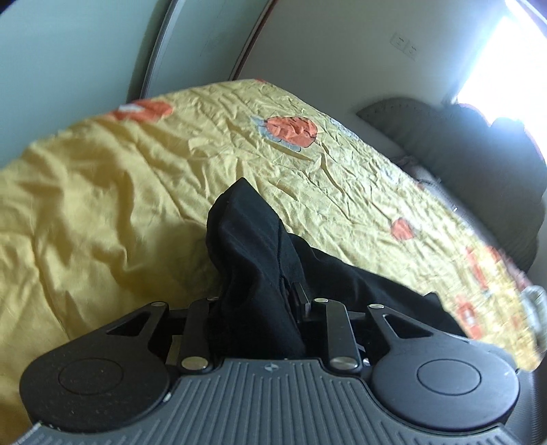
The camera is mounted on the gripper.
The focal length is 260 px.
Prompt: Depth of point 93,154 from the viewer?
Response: 169 millimeters.

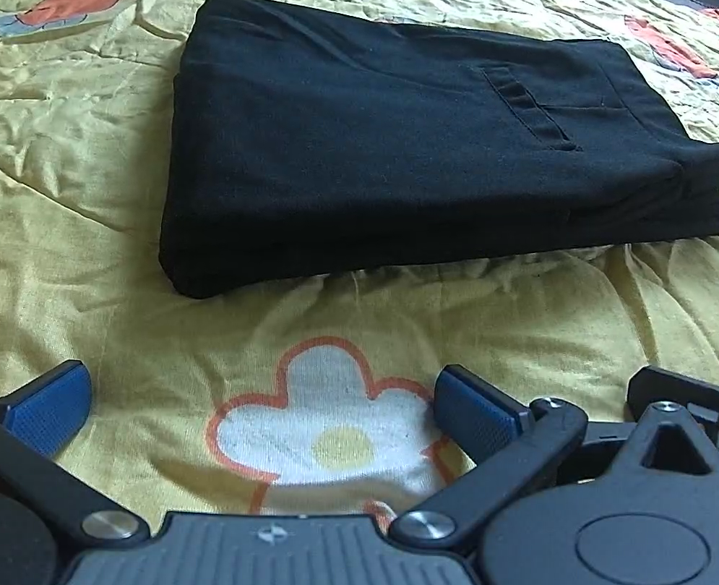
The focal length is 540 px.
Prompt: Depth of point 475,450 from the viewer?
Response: 122 millimeters.

